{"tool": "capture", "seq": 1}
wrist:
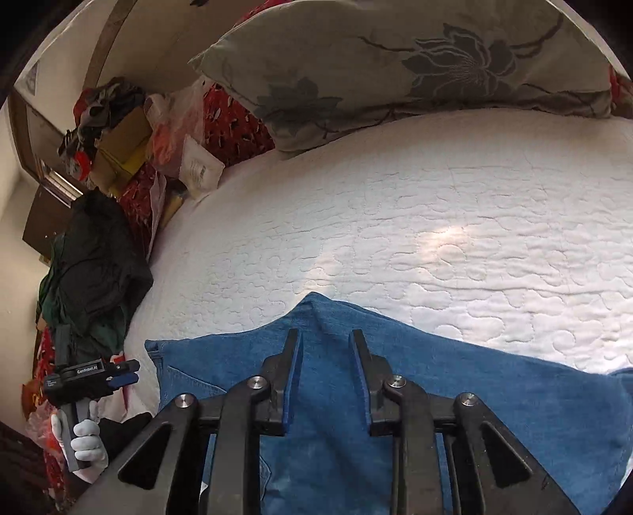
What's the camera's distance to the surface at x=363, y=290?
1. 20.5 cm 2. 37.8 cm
1
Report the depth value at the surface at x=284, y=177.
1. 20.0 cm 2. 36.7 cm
2
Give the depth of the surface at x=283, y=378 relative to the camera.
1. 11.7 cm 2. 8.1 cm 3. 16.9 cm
2
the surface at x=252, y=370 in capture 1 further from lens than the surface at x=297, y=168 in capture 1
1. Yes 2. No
2
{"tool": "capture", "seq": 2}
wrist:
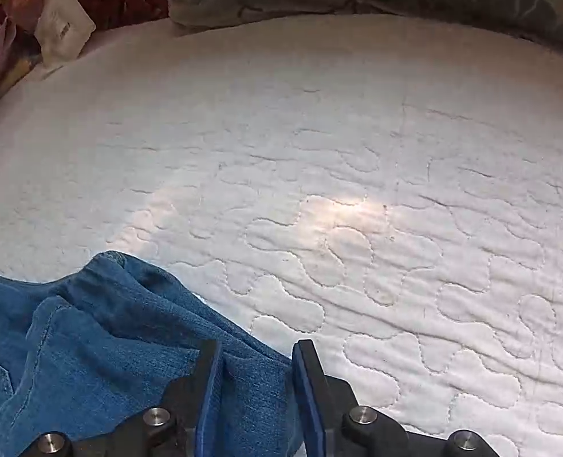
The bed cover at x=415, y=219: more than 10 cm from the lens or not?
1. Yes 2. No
1
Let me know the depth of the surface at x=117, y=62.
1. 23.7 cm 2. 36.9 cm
2
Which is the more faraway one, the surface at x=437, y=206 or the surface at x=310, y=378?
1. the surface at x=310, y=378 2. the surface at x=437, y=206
2
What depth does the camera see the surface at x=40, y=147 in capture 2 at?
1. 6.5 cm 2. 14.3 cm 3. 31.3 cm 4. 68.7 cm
3
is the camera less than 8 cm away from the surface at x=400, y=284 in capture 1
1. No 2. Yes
1
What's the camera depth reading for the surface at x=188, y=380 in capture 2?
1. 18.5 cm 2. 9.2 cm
2
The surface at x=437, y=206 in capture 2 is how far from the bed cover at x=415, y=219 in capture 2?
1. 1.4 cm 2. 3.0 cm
1
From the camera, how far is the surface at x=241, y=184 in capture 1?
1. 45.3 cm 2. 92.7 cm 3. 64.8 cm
1
